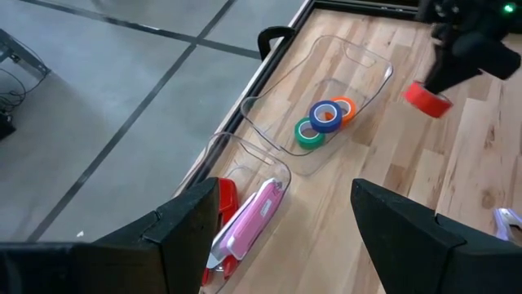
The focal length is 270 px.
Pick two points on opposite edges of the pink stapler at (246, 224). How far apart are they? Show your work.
Actual span ~ 17.2 cm
Edges: (215, 267), (279, 181)
Span in the image = sqrt((279 - 215)**2 + (267 - 181)**2) = 107 px
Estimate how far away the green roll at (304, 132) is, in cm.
53.1
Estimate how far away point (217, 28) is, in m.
2.279
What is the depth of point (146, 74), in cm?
217.0
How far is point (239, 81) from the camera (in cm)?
188.7
